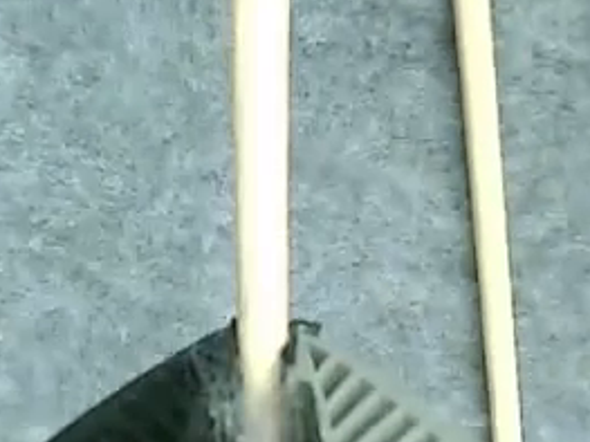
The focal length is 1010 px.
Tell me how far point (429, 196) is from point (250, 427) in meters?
0.066

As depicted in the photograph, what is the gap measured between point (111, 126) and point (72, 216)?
0.019 metres

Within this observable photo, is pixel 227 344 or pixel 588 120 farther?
pixel 588 120

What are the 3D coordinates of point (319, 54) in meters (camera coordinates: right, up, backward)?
(0.004, 0.027, -0.164)

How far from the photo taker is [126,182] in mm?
175

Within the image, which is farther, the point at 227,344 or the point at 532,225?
the point at 532,225

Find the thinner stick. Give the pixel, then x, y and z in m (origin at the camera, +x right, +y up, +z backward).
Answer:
(467, 52), at (0.027, 0.027, -0.161)

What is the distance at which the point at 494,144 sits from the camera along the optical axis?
16.9cm

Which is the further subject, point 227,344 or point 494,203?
point 494,203

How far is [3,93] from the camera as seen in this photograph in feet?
0.553

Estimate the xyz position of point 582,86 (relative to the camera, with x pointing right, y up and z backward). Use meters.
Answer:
(0.047, 0.022, -0.165)

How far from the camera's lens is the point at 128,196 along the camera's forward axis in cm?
17.7

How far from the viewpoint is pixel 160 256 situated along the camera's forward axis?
0.182 metres

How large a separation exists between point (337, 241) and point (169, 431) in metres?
0.075

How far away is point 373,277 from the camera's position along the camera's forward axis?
18.3 centimetres

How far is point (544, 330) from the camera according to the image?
18.8 cm

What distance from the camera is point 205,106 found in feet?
0.553

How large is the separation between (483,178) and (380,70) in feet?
0.085
